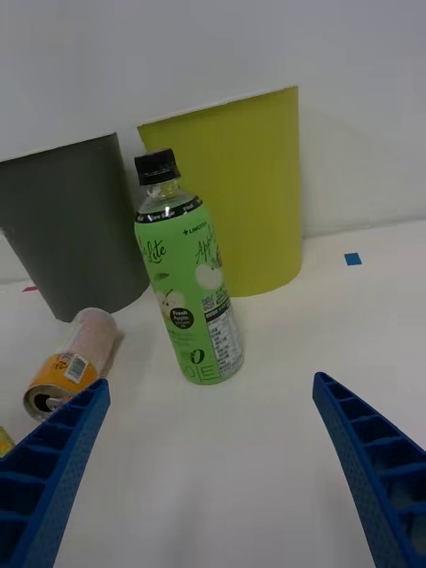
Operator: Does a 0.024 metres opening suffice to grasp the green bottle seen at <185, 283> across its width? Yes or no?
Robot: no
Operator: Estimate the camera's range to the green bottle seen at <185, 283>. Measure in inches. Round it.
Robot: 11 inches
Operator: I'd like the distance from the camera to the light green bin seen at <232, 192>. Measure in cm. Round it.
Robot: 38 centimetres
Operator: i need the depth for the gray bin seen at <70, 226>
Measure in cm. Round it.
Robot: 42 centimetres
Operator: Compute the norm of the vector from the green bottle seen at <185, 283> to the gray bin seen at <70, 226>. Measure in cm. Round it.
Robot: 23 centimetres
